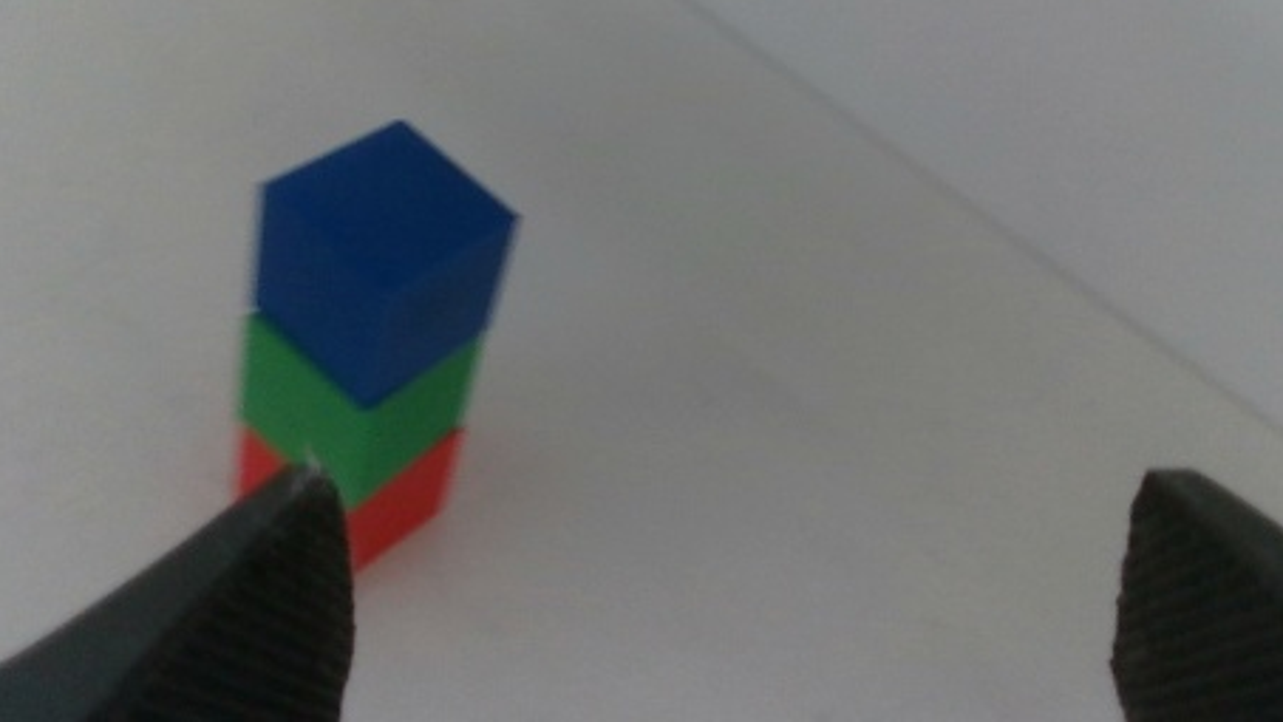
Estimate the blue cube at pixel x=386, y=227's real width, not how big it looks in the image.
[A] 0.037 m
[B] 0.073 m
B
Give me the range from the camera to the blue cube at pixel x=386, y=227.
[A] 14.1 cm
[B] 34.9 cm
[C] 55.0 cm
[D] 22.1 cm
B
